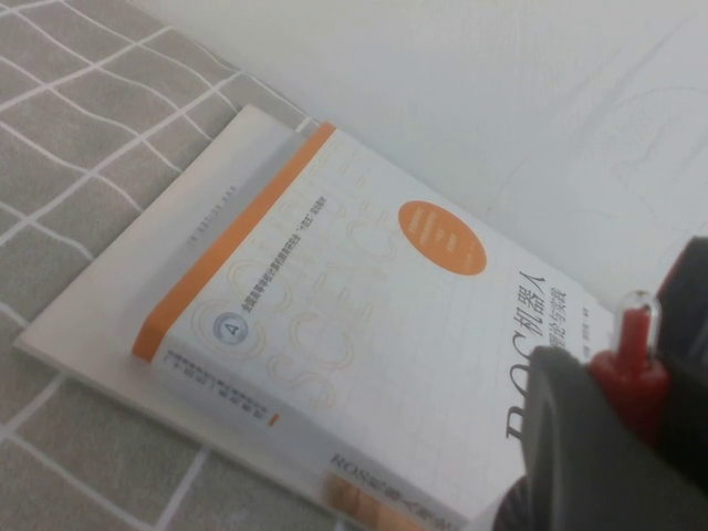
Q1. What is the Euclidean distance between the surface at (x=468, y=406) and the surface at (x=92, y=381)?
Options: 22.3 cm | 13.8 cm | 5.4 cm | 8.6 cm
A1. 13.8 cm

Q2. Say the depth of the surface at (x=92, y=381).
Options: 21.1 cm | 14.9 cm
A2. 21.1 cm

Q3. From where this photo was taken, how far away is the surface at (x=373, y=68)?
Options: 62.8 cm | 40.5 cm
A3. 40.5 cm

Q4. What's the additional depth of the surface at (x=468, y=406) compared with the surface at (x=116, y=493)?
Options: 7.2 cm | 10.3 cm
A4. 7.2 cm

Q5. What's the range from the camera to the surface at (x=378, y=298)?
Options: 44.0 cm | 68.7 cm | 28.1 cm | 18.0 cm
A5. 28.1 cm

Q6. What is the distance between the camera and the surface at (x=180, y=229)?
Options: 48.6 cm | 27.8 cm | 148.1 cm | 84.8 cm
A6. 27.8 cm

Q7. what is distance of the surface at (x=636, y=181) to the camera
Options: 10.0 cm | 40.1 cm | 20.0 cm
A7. 40.1 cm

